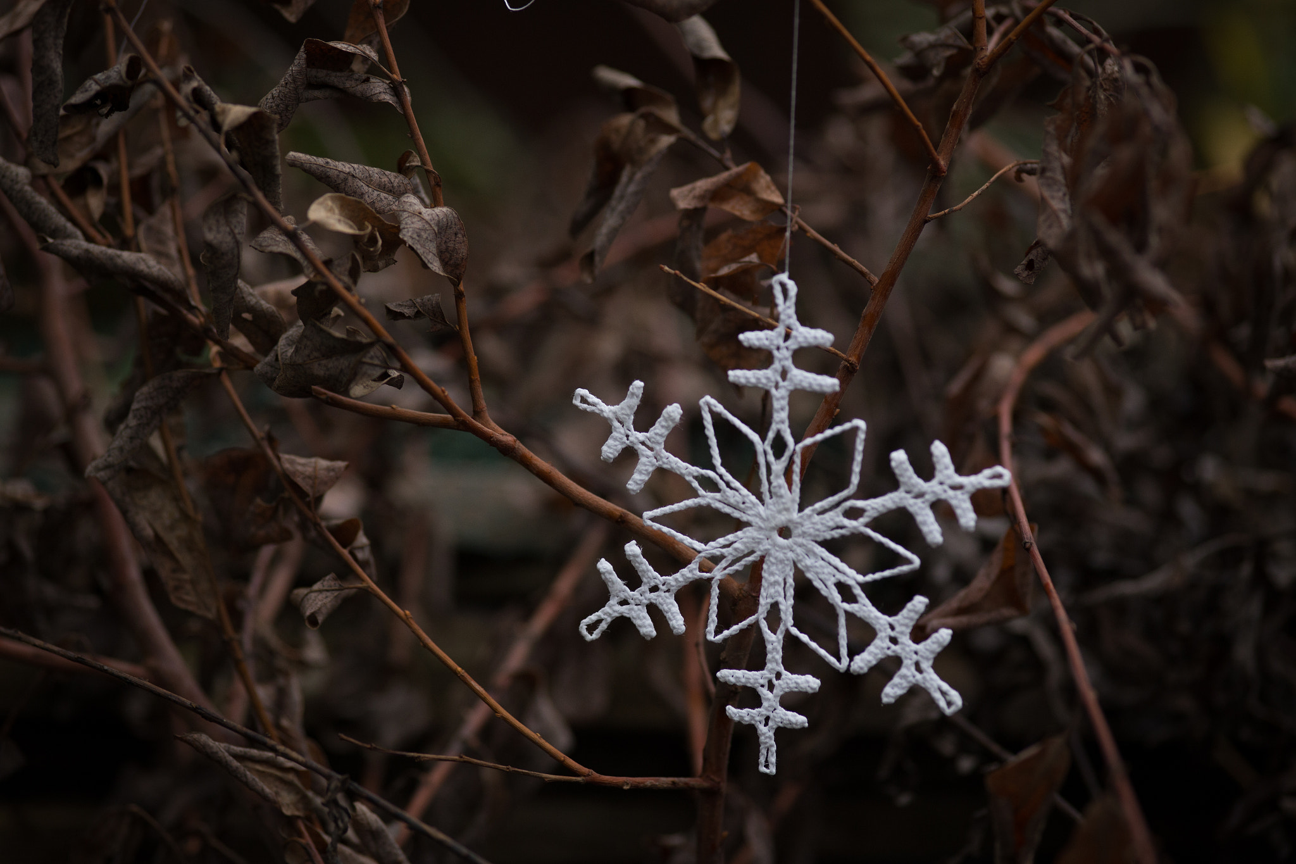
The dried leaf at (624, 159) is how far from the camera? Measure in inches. Close to 10.7 in.
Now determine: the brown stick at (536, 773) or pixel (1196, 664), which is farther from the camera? The more distant is pixel (1196, 664).
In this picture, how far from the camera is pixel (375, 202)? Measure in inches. The depth is 8.8 in.
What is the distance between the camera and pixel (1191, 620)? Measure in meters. Roughly 0.370 m.
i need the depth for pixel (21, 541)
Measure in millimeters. I'd say 315 mm.
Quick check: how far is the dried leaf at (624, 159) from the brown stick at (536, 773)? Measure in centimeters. That's roughly 15.8 cm.
